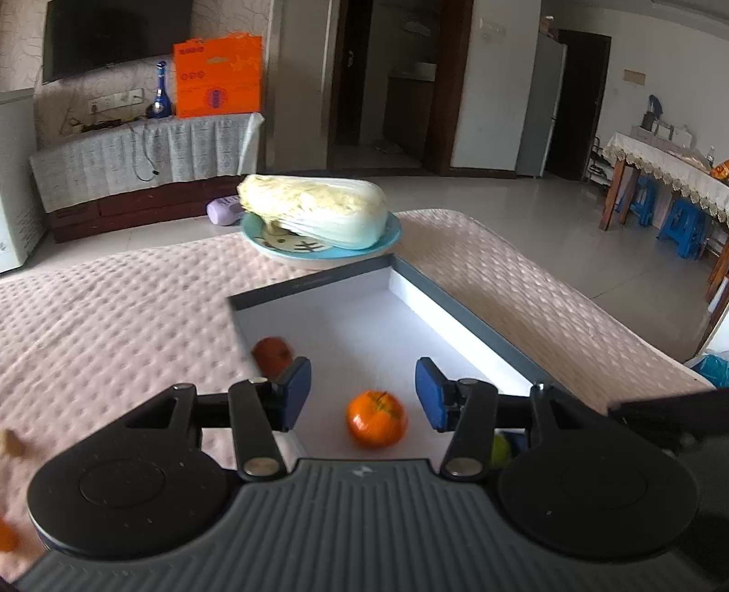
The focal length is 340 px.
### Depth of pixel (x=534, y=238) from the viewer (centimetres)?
187 cm

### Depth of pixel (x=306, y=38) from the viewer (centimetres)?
155 cm

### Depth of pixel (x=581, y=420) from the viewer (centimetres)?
7 cm

